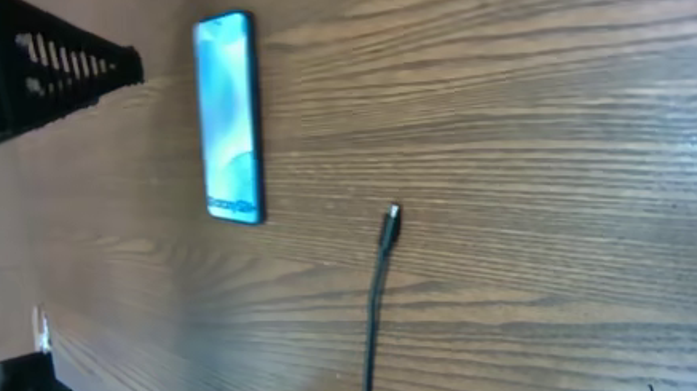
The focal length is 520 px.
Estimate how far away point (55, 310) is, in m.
0.85
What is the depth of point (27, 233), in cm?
85.8
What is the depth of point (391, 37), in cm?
29.9
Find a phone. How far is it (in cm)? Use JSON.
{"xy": [224, 32], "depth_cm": 39.2}
